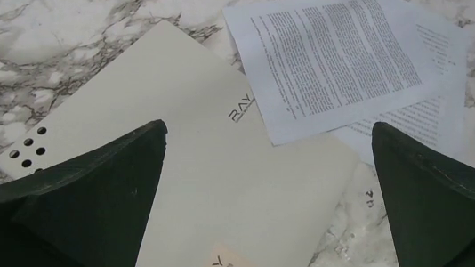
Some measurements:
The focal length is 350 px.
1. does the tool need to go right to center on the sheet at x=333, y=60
yes
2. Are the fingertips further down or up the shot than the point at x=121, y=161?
up
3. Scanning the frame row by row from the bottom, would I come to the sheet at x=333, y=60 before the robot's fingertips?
no
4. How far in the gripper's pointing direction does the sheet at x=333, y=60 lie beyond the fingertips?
26.2 cm
